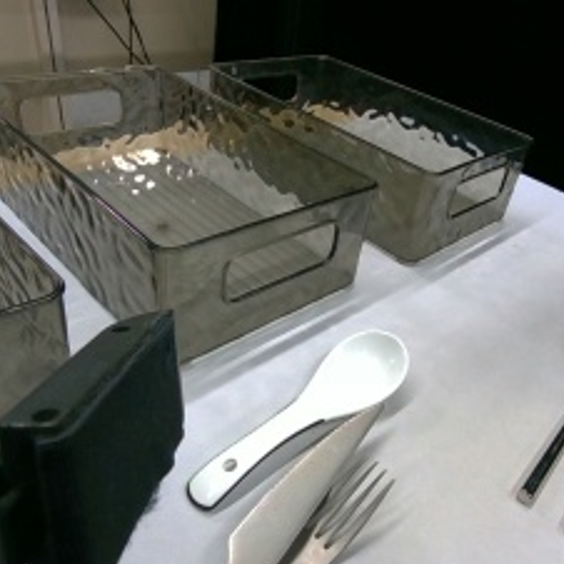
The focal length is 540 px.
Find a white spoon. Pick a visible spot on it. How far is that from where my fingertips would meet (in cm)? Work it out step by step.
Where the fingertips would meet: pixel (392, 335), depth: about 11.4 cm
White spoon: pixel (343, 385), depth: about 28.8 cm
Ahead = object depth - fingertip depth = 28.8 - 11.4 = 17.4 cm
Right of the fingertips: about -1.2 cm
Down from the fingertips: about 3.8 cm
Straight-line distance = sqrt(ahead^2 + right^2 + down^2) = sqrt(17.4^2 + (-1.2)^2 + 3.8^2) = 17.9 cm
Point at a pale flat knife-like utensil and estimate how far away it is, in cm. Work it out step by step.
Position in the image: (285, 512)
Edges: (275, 487), (312, 512)
Size in pixels = sqrt((312 - 275)^2 + (512 - 487)^2) = 45 px
True size: about 1.9 cm
Depth = focal length * true size / size in pixels = 540 * 1.9 / 45 = 22.8 cm
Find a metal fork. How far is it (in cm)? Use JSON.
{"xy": [343, 507], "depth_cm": 24.0}
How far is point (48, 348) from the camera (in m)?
0.217
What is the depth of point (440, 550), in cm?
23.1
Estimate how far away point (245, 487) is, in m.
0.240
